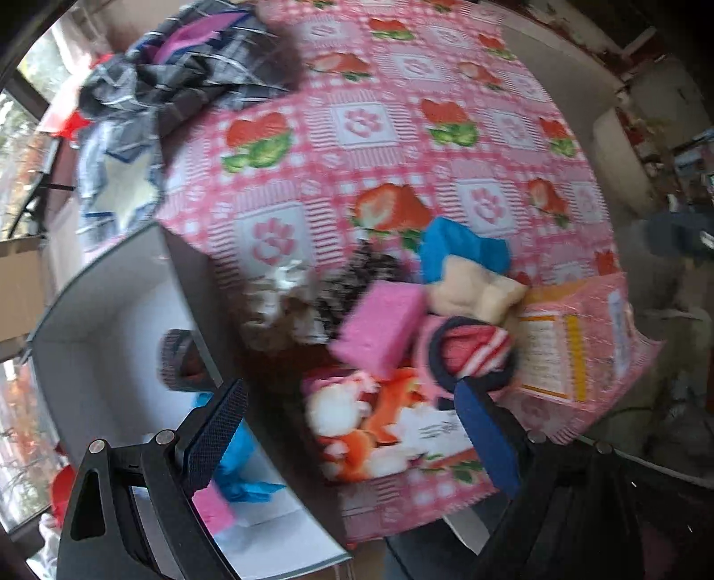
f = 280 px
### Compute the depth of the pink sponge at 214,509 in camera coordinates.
16.2 cm

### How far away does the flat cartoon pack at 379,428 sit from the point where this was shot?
18.0 cm

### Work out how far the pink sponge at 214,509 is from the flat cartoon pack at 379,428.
16.1 cm

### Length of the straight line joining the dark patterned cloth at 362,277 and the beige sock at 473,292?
9.2 cm

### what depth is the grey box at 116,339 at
21.4 cm

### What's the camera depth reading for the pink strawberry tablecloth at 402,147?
27.1 cm

